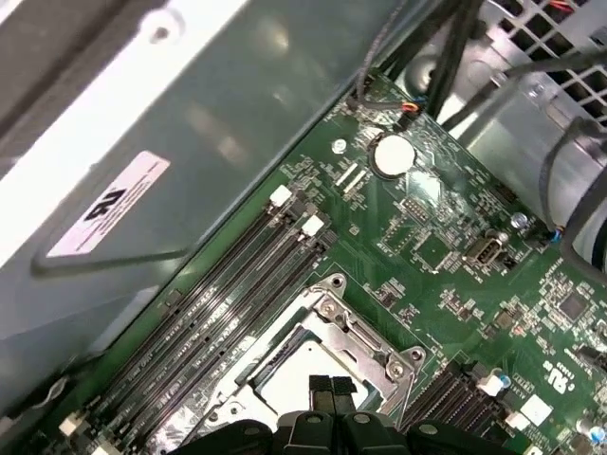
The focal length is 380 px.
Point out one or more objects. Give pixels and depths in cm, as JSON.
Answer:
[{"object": "cpu cover", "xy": [356, 327], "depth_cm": 18.6}]

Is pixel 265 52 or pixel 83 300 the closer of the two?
pixel 265 52

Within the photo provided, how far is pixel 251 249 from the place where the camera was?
190mm

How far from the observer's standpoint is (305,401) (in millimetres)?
185

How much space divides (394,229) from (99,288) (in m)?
0.136

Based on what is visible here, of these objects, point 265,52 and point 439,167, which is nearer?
point 265,52

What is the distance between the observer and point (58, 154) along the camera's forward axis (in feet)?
0.146

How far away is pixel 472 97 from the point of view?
0.210 meters

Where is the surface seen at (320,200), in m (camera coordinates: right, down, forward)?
(0.009, -0.017, 0.194)

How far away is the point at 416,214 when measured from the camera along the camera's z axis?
19.4 centimetres

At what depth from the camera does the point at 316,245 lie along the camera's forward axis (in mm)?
181

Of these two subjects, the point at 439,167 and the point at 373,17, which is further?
the point at 439,167

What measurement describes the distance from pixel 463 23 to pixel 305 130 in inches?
4.07

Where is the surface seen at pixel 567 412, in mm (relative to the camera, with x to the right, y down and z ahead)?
(139, 94, 194)

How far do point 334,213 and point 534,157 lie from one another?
119mm

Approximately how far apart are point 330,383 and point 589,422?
0.152 meters

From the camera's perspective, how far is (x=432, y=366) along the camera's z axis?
194mm

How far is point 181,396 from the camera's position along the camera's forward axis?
0.629ft
